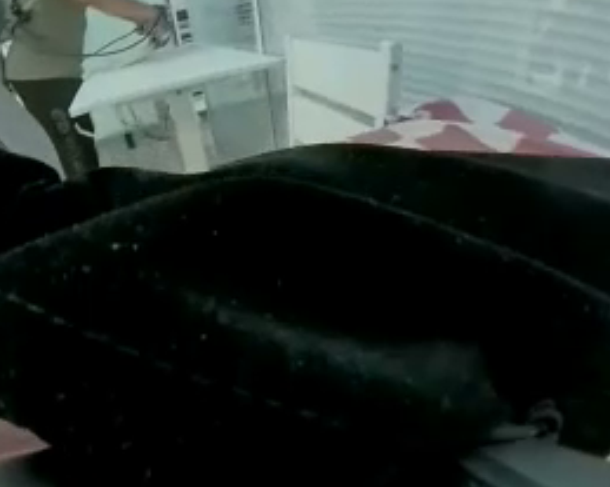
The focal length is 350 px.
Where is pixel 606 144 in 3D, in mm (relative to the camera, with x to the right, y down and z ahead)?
(363, -121, 342)

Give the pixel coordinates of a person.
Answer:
(60,3)

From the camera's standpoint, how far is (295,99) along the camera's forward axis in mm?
793

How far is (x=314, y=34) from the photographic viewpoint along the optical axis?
2.734ft

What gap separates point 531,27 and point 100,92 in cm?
109.0

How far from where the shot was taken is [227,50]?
48.72 inches

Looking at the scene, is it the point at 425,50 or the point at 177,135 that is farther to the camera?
the point at 177,135

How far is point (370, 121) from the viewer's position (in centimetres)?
55.7

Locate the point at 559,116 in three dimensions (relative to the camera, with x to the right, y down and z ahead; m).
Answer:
(0.332, -0.168, 0.390)

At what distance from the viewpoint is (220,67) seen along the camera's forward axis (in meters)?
0.977

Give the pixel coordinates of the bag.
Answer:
(302, 285)

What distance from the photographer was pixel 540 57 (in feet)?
1.257

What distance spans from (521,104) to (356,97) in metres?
0.262

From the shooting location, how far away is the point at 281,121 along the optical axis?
1.223 meters

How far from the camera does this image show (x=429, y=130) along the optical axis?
0.424 m

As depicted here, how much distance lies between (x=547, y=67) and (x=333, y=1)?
53.1 cm

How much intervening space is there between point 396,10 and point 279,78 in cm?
60.3

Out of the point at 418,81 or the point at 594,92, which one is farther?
the point at 418,81
